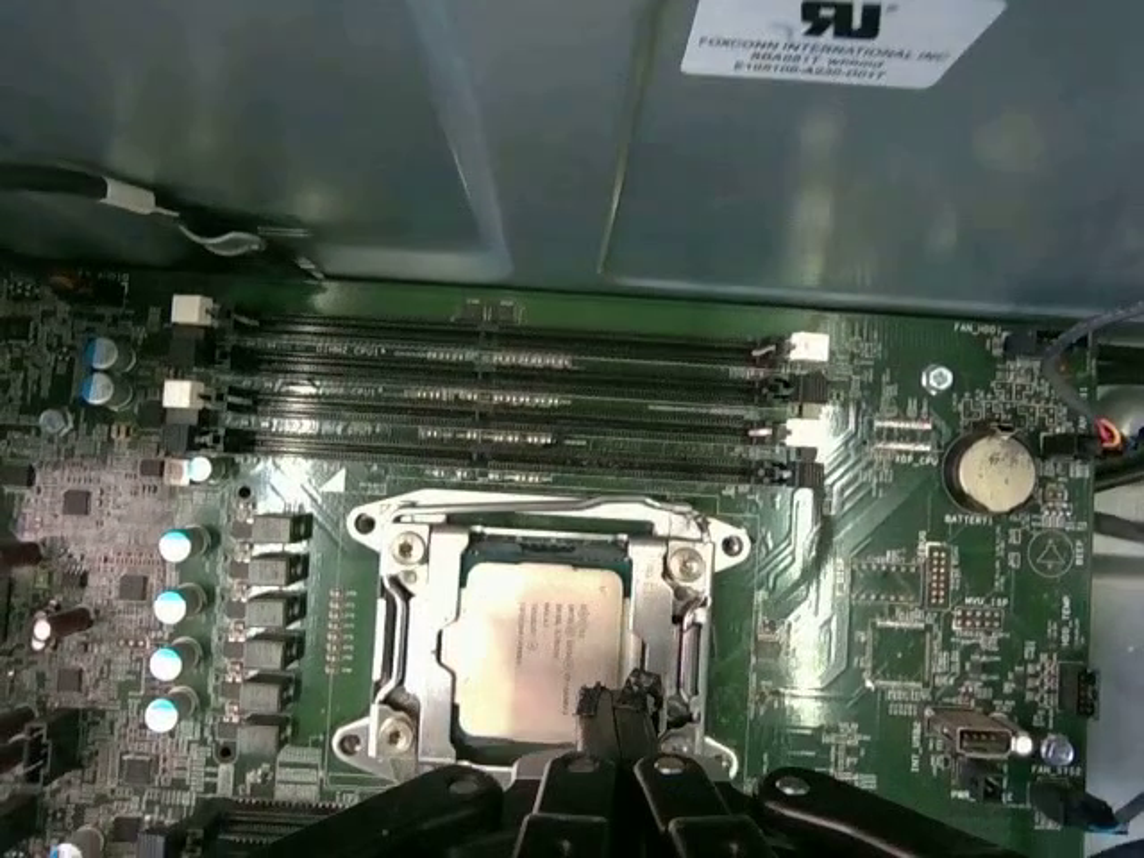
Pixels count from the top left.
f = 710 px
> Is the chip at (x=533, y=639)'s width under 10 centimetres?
yes
